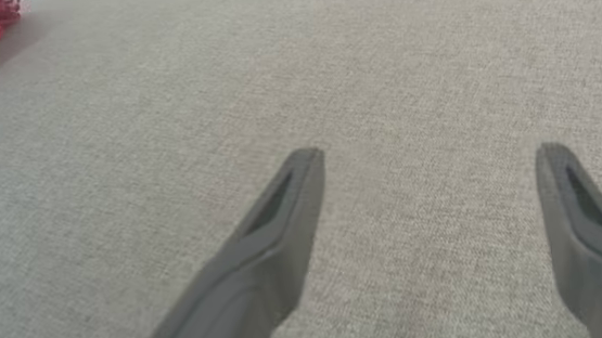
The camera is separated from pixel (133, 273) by 21.2 centimeters.
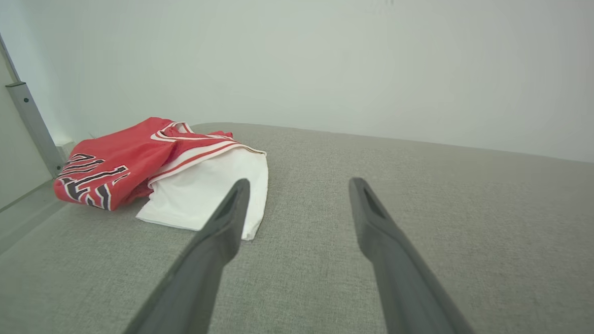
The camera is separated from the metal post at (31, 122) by 72.4 centimeters.
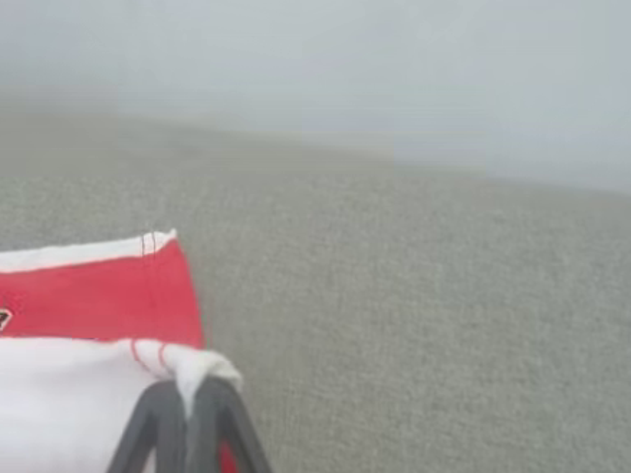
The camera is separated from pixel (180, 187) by 36.2 centimeters.
